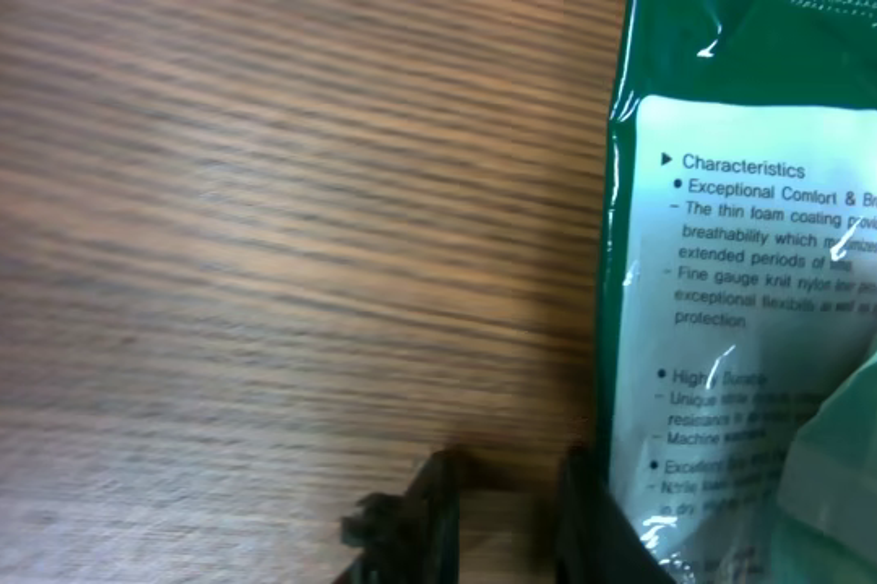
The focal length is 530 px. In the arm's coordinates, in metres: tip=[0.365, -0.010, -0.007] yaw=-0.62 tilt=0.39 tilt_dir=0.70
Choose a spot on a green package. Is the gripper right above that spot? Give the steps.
Green package: pixel (783, 143)
Going straight down, the gripper lands at: (504, 463)
Error right in the picture ≈ 0.055 m
Error up in the picture ≈ 0.063 m
Picture right, in the arm's axes = (cos(yaw), sin(yaw)) = (cos(-0.62), sin(-0.62)) = (0.814, -0.581)
Picture up, in the arm's axes = (-sin(yaw), cos(yaw)) = (0.581, 0.814)
Move = error right × picture right + error up × picture up = 0.055 × (0.814, -0.581) + 0.063 × (0.581, 0.814) = (0.081, 0.019) m
New position = tip + move = (0.365, -0.010) + (0.081, 0.019) = (0.446, 0.009) m
Length of the move = √(0.081² + 0.019²) = 0.083 m
Lined up (within 0.02 m)? 0.083 ≥ 0.02, so no
